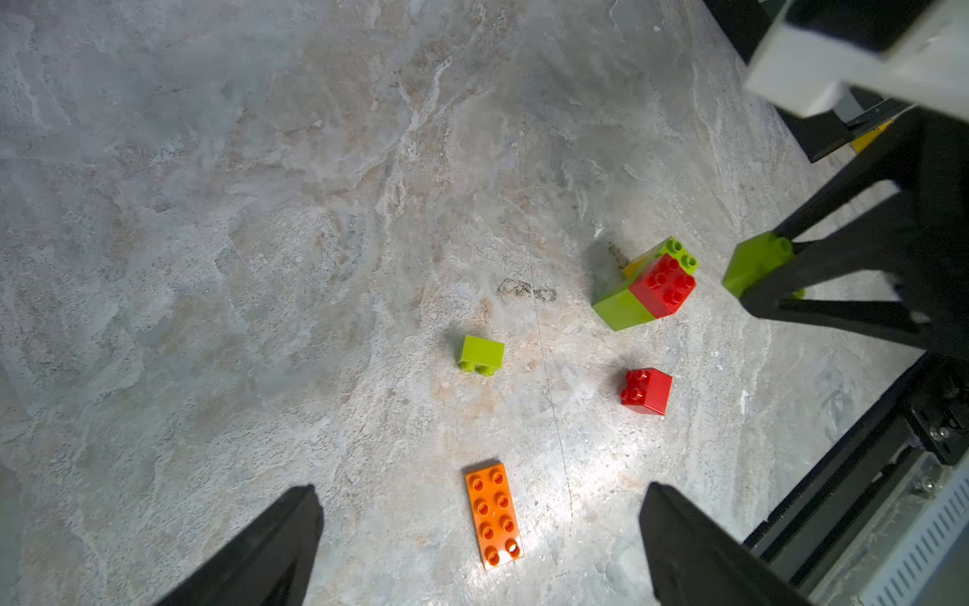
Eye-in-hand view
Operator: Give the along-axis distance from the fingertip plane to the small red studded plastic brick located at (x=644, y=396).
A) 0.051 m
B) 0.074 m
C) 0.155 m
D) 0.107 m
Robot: C
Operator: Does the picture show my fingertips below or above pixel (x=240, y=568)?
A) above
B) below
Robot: A
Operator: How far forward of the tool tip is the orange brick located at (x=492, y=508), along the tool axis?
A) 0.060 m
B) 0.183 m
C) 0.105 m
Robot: C
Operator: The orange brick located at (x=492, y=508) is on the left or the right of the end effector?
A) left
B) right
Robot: B
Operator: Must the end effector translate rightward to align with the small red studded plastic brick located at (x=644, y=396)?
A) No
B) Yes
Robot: B
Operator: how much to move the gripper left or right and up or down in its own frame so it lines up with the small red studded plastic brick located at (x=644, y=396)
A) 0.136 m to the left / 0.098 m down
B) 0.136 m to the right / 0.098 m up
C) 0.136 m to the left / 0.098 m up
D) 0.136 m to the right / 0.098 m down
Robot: D
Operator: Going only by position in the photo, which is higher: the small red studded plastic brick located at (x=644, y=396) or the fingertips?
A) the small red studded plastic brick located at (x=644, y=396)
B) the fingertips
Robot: A
